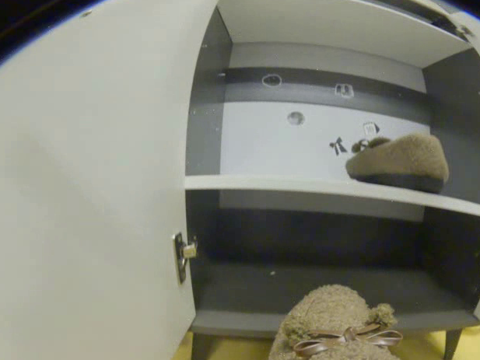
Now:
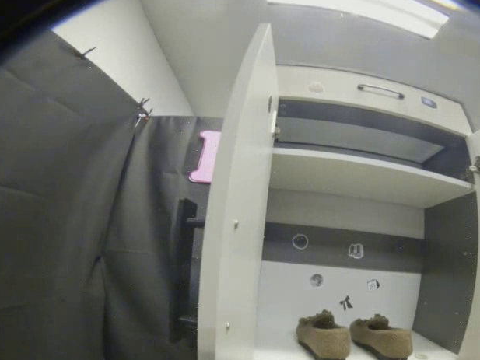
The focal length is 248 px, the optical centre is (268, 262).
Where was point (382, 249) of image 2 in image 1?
[377, 93]
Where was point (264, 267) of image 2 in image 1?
[228, 107]
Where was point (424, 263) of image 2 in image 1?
[431, 115]
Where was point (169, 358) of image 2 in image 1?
hidden
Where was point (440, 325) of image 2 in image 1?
[470, 183]
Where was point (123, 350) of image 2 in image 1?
hidden
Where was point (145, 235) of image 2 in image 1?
hidden
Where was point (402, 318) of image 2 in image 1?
hidden
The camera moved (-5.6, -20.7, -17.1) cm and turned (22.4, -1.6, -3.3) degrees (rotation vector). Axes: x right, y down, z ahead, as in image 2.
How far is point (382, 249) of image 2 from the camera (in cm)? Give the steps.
In image 1: (377, 93)
Lens distortion: too large to triangulate
Depth by eye ≈ 71.5 cm
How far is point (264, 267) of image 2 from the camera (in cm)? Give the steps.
In image 1: (228, 107)
Lens distortion: too large to triangulate
Depth by eye ≈ 73.8 cm
